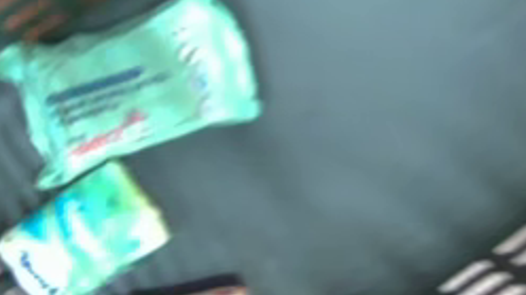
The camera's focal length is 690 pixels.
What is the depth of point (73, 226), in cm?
34.6
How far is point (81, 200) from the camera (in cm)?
34.8
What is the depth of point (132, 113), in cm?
35.3
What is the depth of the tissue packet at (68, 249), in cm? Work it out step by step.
True size ≈ 7.5 cm
Edges: (19, 285), (143, 195)
Size in the image = sqrt((143 - 19)^2 + (285 - 195)^2) = 153 px
Depth = focal length * true size / size in the image = 690 * 7.5 / 153 = 33.8 cm
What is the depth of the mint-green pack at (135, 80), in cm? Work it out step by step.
True size ≈ 11.6 cm
Edges: (28, 118), (244, 43)
Size in the image = sqrt((244 - 28)^2 + (118 - 43)^2) = 229 px
Depth = focal length * true size / size in the image = 690 * 11.6 / 229 = 35.0 cm
